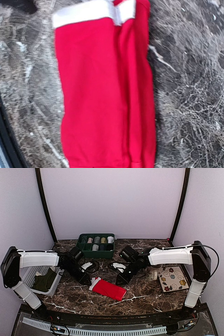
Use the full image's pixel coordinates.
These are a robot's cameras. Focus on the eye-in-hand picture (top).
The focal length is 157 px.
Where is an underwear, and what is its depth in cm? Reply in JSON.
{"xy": [100, 103], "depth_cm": 13.8}
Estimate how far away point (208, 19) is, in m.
0.13
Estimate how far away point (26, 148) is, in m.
0.21
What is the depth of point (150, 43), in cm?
15.0
